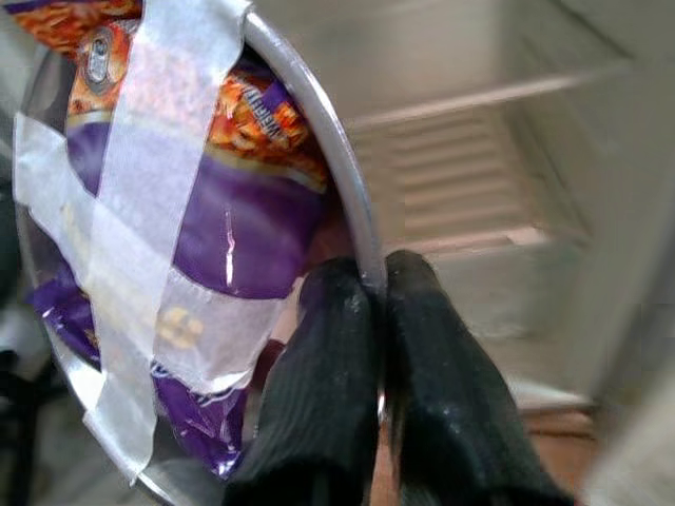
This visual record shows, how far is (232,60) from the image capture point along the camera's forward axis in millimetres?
83

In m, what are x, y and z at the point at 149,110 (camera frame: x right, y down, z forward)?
(-0.041, -0.030, 0.093)

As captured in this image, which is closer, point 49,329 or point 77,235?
point 77,235

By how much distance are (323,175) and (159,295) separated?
51 millimetres

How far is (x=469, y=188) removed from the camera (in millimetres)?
493

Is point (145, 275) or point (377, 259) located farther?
point (145, 275)

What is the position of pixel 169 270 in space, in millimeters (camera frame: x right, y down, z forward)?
(-40, 5, 104)

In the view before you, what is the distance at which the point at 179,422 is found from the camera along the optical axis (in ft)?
0.406

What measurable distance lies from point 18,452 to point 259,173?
107.2 centimetres

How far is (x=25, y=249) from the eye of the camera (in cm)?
16.9

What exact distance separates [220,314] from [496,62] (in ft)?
1.847

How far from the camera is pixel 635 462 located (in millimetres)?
331

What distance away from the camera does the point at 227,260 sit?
9.8cm

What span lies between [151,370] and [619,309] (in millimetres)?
429

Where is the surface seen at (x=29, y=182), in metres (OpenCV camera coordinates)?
(-0.104, -0.022, 0.144)

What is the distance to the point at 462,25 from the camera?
51.8 centimetres

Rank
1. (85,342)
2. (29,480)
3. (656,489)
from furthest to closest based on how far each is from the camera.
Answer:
(29,480) > (656,489) > (85,342)

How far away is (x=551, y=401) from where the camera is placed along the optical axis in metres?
0.549

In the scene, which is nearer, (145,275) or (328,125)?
(328,125)

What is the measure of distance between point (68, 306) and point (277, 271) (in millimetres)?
98

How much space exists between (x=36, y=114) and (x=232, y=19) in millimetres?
100

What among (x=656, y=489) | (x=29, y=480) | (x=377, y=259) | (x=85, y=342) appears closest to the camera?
(x=377, y=259)

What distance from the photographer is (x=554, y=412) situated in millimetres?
551
